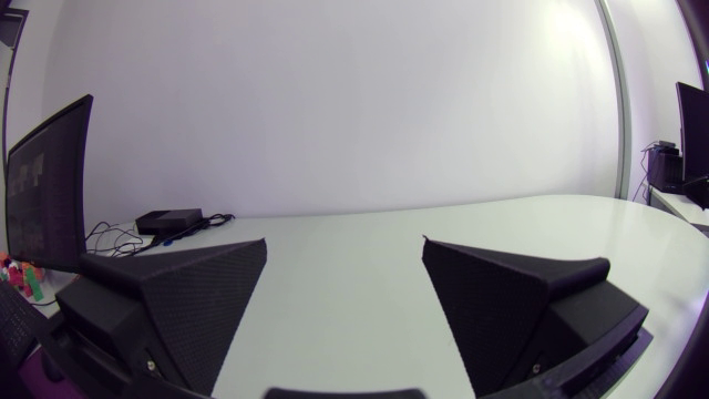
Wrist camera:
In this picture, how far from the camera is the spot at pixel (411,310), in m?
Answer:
Approximately 0.319 metres
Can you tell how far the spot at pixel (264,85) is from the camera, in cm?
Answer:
Approximately 72.6 centimetres
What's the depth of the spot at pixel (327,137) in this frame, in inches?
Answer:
Approximately 29.8 inches
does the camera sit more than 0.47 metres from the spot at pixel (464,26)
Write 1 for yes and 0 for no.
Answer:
1
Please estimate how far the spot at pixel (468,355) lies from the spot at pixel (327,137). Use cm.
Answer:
Approximately 72.4 centimetres
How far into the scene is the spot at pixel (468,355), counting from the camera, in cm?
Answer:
Approximately 6.4 centimetres
